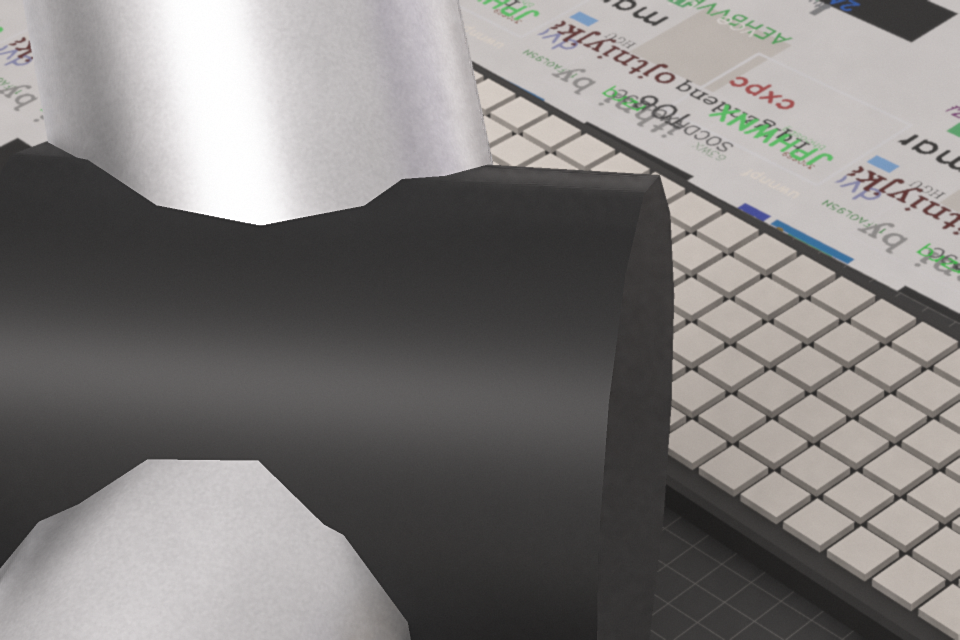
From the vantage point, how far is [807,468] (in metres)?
0.91

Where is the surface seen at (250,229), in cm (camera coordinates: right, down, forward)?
(-3.6, -1.4, 42.8)

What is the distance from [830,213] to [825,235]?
1.32 inches

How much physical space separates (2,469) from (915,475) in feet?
1.73

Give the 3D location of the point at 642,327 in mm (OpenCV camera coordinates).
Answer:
(26, 1, 442)

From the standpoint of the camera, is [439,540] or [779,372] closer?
[439,540]

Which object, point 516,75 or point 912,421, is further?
point 516,75

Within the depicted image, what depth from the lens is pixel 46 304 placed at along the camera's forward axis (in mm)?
424

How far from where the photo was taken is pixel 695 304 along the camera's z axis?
0.98 m

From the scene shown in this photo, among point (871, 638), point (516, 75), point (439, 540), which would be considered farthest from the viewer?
point (516, 75)

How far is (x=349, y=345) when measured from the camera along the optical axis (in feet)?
1.36

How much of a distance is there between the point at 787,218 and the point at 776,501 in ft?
5.03

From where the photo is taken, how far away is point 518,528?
1.332ft

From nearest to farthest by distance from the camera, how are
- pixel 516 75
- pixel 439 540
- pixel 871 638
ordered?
pixel 439 540 < pixel 871 638 < pixel 516 75

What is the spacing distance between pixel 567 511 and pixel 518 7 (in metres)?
2.33

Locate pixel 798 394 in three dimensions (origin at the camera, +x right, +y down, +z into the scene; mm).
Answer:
(108, 25, 936)

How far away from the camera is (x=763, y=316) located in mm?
975

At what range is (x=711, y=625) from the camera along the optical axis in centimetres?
87.3

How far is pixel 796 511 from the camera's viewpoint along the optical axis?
0.89 meters

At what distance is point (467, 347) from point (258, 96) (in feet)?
0.18

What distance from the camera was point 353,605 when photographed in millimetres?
409

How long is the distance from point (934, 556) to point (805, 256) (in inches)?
6.48
